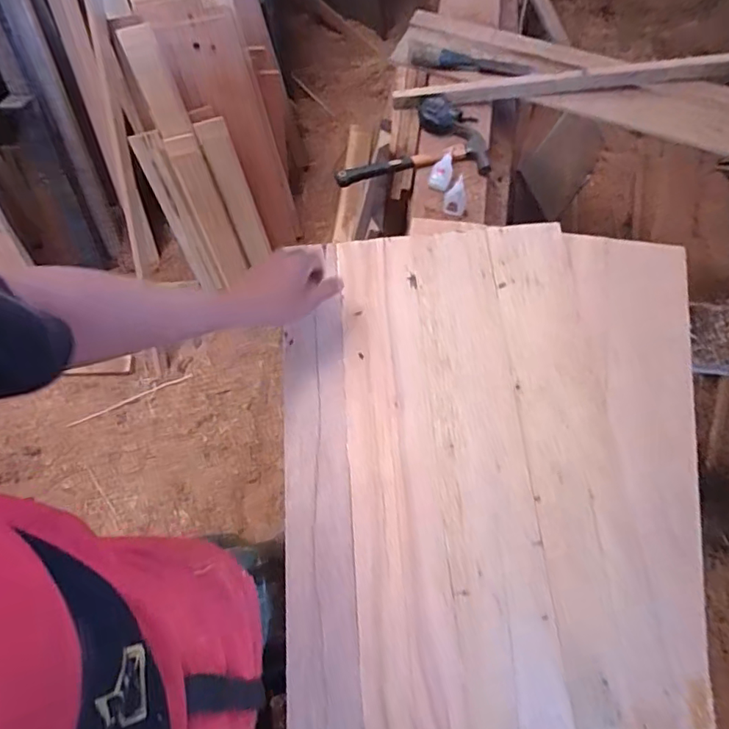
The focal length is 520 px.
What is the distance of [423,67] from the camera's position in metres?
1.116

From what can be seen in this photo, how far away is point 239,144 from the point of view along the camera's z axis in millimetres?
1673

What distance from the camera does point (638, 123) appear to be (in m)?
1.019

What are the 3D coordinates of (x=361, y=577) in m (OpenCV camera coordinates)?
(-0.002, 0.240, 0.581)

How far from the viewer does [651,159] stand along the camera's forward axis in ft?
5.080

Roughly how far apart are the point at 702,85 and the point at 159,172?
1.364 meters

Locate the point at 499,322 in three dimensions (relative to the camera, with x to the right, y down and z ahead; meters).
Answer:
(0.185, -0.056, 0.709)

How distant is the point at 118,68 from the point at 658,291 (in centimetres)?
146.2

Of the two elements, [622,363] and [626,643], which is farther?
[622,363]

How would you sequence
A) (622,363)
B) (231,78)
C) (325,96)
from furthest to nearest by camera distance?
(325,96)
(231,78)
(622,363)

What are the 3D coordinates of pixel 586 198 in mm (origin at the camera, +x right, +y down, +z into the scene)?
(700, -520, 1630)

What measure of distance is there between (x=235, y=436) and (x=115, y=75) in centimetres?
104.8

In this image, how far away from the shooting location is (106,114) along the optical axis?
1495 millimetres

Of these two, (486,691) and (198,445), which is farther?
(198,445)

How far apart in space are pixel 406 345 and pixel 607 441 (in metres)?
0.282

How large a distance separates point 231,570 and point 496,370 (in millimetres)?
397

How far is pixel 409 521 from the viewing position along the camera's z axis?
1.988 ft

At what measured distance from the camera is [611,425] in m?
0.647

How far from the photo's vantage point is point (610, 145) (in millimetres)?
1589

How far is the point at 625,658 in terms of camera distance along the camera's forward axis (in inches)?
20.58

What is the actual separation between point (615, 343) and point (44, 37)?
5.440ft

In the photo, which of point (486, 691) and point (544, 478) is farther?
point (544, 478)

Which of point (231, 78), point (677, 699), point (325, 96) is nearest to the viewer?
point (677, 699)
